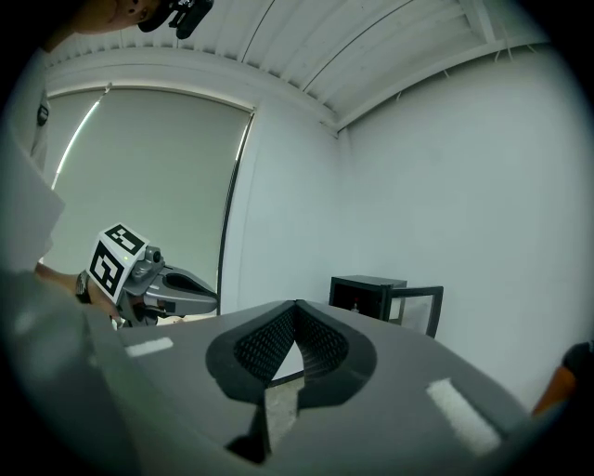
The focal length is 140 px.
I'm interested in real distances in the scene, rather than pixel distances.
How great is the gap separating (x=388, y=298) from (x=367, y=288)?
0.428 ft

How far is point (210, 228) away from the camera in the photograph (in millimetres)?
861

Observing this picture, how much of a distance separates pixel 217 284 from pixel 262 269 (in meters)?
0.337

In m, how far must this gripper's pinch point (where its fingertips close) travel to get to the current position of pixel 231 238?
0.786

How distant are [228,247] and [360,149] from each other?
1485 mm

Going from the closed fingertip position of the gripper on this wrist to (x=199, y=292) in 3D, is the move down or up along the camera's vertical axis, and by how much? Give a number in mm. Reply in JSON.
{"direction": "down", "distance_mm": 30}

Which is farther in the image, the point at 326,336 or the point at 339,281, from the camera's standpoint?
the point at 339,281

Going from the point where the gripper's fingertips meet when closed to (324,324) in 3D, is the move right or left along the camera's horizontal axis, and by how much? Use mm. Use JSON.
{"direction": "right", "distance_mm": 22}

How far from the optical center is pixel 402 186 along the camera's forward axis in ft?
2.882

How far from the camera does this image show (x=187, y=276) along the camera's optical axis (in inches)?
7.10

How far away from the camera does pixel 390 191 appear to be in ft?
3.154

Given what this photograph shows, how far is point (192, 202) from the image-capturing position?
80.2 centimetres

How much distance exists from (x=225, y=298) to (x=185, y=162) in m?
0.966

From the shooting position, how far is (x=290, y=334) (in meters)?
0.093

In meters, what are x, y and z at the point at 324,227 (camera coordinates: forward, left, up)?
(1.197, -0.227, 0.071)

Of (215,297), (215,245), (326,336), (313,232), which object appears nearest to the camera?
(326,336)

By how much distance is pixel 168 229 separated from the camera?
0.714 m

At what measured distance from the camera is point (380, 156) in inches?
41.20

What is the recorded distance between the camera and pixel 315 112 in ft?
3.969

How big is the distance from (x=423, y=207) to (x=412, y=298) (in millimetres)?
602

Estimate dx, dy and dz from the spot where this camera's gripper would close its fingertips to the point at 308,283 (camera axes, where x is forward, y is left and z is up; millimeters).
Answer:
(970, -90, -324)

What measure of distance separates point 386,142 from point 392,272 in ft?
3.626

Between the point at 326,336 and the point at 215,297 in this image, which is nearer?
the point at 326,336

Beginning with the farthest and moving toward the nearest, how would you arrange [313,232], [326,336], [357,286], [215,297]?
[313,232] > [357,286] > [215,297] > [326,336]

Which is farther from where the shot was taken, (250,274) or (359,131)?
(359,131)

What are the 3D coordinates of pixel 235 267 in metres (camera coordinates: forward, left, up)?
(0.787, 0.376, -0.190)

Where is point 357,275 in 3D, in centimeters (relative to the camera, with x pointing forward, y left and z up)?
(105.2, -47.9, -32.2)
